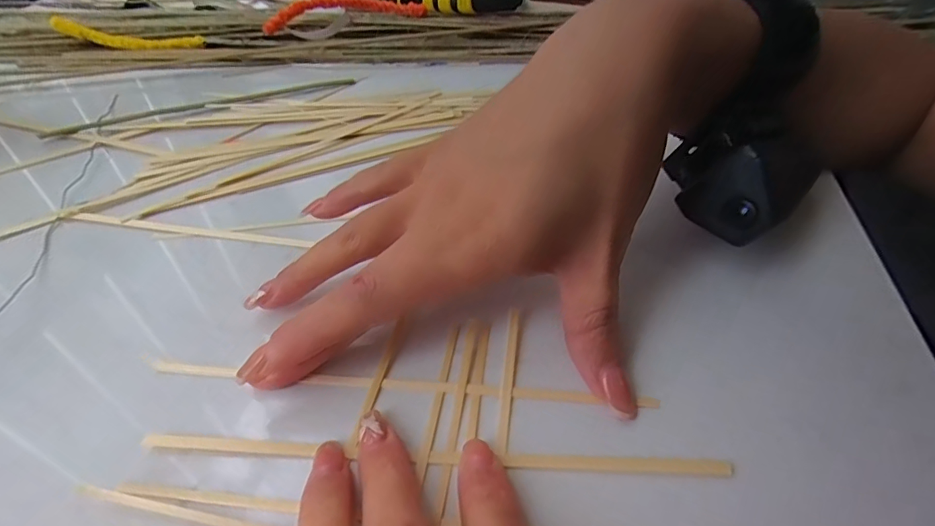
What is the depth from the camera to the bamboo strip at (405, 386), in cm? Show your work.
Opposite edges: (150, 367), (660, 405)
True size across the line of sight ≈ 17.3 cm
Apparent size = √((660 − 150)² + (405 − 367)²) = 511 px
Focal length ≈ 500 px
Depth = focal length × true size / apparent size = 500 × 17.3 / 511 = 16.9 cm
